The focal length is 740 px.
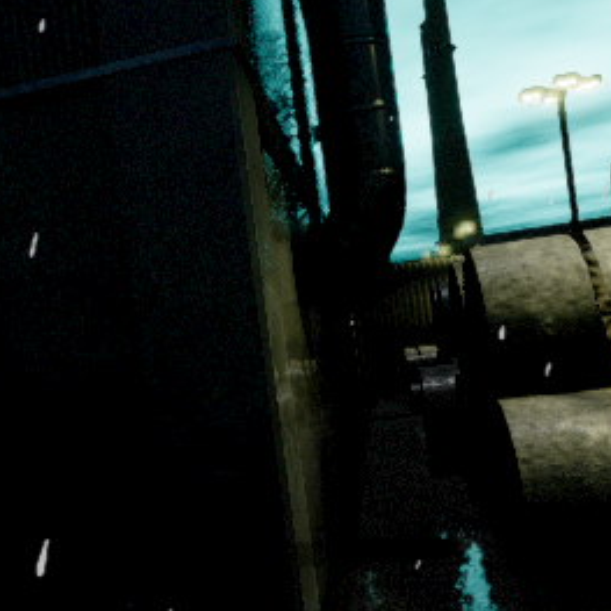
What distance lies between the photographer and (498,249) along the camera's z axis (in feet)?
30.2

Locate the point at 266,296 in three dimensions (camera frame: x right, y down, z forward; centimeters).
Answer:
(-32, -6, 540)

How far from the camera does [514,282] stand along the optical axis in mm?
8727

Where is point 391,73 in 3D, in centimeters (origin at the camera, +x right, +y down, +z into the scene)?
(99, -291, 992)

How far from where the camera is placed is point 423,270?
29.2 meters

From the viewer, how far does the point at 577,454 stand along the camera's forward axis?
7.64m

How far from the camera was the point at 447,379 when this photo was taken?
14.5 metres

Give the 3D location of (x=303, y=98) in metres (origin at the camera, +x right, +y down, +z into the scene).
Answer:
(-0.15, -3.56, 13.35)

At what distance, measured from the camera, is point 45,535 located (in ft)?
18.7

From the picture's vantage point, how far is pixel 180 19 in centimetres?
534

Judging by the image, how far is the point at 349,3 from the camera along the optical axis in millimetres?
9655

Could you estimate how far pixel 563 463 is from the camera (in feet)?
25.0
